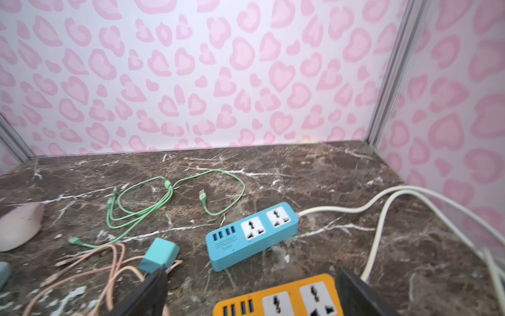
(1) I want to know how far the blue power strip @ 251,235 is from the camera. (Unit: m) Answer in JSON.
Solution: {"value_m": 0.291}
